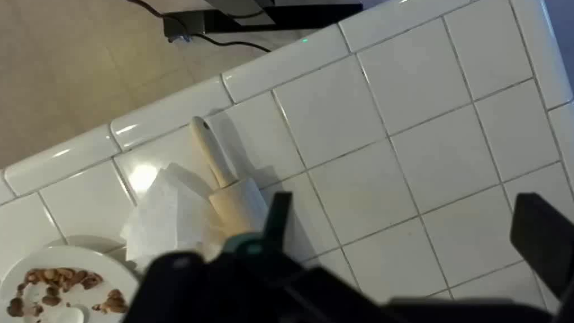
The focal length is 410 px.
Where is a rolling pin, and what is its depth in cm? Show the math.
Position in the image: (238, 201)
Opposite edges: (204, 121), (249, 231)
Apparent span = sqrt((249 - 204)^2 + (231 - 121)^2) = 119 px
Physical span ≈ 14.2 cm
Distance from the camera = focal length * physical span / apparent span = 410 * 14.2 / 119 = 48.9 cm
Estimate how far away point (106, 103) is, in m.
1.38
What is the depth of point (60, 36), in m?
1.34
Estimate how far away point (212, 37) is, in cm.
132.7
